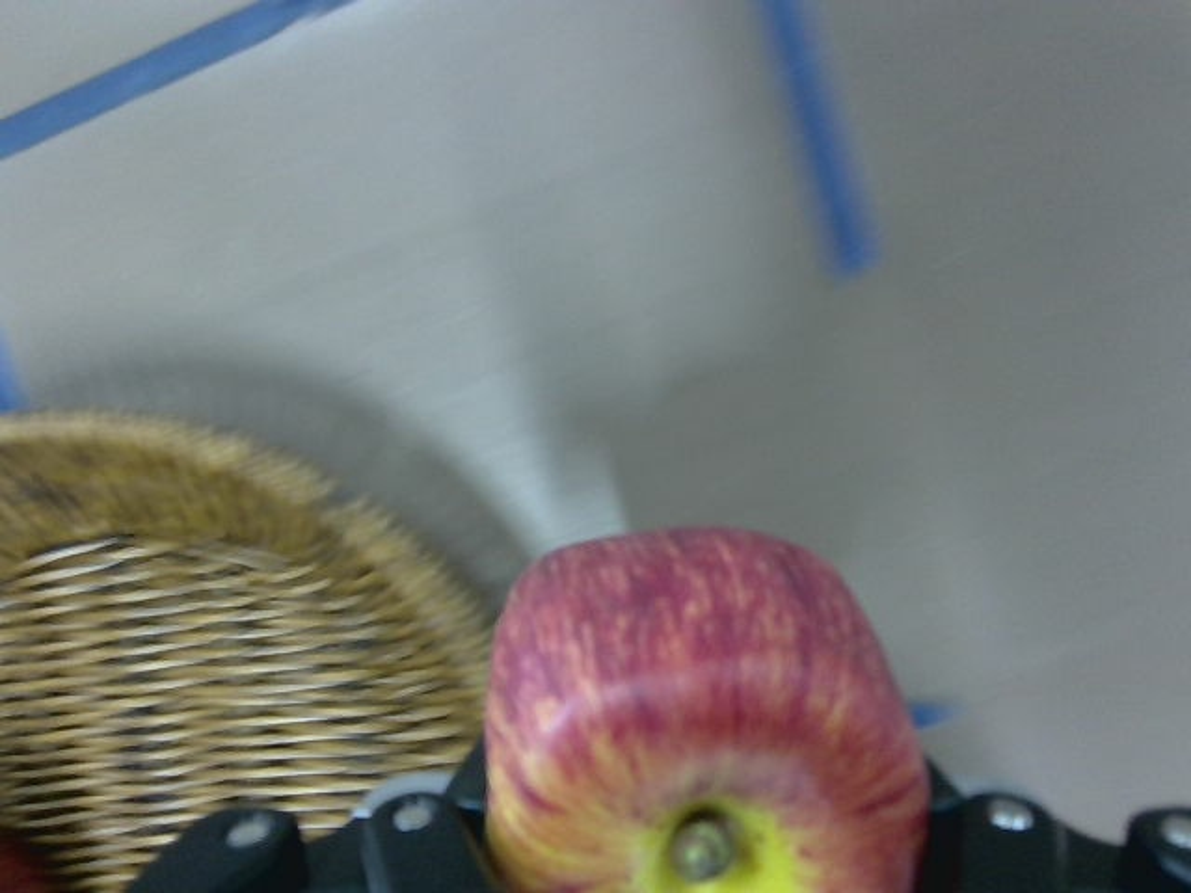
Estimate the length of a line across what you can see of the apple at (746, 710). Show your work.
Real size ≈ 5.5 cm
Opposite edges: (486, 710), (907, 710)
Size in the image = 907 − 486 = 421 px
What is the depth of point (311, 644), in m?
0.24
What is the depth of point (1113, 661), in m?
0.23
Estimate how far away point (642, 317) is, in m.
0.23
